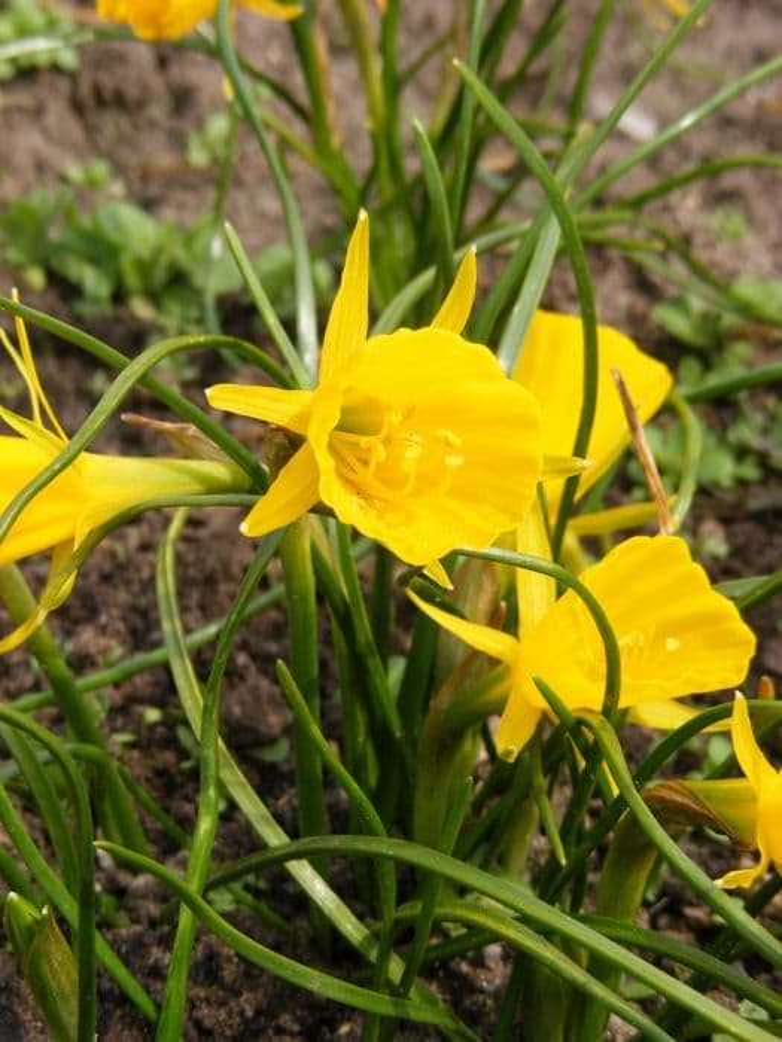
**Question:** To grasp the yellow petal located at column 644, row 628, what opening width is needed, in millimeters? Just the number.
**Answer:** 30

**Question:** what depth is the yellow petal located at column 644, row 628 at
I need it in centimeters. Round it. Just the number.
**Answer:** 29

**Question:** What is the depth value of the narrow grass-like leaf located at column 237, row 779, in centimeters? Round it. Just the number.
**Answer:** 31

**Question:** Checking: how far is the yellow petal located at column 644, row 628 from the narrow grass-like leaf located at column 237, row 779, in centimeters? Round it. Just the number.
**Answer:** 6

